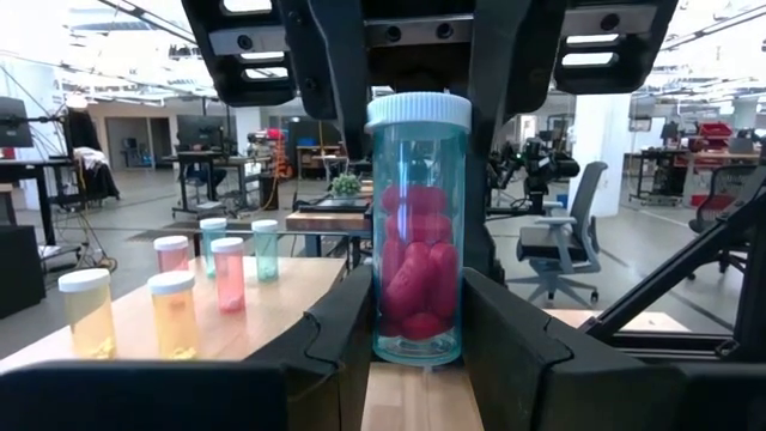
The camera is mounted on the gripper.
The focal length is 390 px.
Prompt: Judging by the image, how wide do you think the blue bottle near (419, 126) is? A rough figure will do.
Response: 2 cm

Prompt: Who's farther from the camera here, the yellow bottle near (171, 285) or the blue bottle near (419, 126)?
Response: The yellow bottle

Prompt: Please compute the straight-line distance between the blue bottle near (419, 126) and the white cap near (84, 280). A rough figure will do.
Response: 25 cm

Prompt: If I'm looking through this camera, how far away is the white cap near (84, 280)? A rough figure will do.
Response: 24 cm

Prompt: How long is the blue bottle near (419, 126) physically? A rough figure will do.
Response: 7 cm

